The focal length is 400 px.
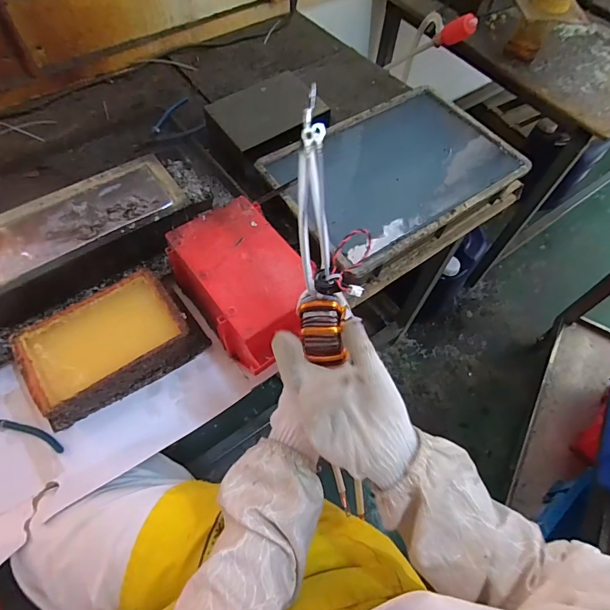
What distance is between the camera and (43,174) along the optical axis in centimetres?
74.8

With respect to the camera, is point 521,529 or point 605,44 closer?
point 521,529

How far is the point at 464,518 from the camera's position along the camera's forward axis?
0.335 metres

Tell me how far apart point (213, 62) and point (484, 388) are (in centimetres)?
132.2

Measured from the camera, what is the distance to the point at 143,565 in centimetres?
42.6

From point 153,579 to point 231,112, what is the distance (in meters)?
0.735

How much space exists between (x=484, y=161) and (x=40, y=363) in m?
0.794

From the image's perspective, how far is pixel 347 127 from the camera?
0.789 metres

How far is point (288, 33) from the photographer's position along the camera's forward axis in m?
1.050

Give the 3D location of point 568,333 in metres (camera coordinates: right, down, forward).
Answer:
(0.933, 0.102, 1.411)

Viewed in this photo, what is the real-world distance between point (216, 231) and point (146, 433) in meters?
0.295

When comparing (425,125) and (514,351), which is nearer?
(425,125)

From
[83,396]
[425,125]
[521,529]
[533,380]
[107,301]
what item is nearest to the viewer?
[521,529]

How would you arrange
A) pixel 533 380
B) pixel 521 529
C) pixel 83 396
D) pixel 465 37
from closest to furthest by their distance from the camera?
1. pixel 521 529
2. pixel 83 396
3. pixel 465 37
4. pixel 533 380

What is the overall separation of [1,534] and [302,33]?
1.200 meters

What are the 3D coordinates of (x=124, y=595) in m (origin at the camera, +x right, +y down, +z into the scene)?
(-0.190, 0.306, 0.420)

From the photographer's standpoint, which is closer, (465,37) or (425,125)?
(425,125)

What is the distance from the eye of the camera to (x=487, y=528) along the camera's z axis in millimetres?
332

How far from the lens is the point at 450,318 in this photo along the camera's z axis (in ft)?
5.071

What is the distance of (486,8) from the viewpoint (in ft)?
3.727

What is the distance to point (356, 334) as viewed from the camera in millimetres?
368

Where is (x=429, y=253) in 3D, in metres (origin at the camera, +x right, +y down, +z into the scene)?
(0.232, -0.095, 0.745)

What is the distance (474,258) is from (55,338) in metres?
1.160
